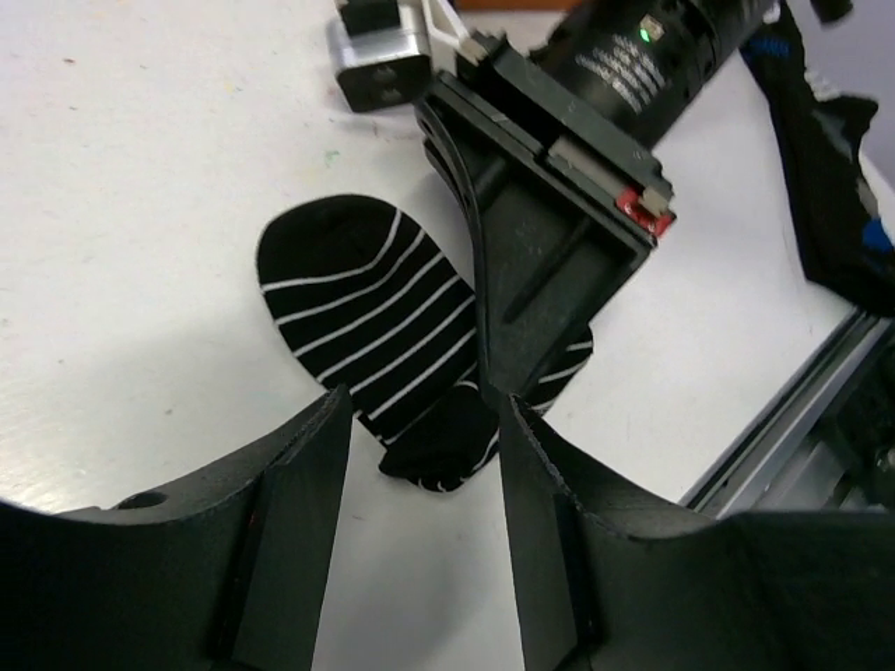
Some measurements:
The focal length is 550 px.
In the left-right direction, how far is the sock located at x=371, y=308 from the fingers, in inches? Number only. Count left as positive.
+1.0
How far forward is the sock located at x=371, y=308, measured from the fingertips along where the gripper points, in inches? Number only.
2.6
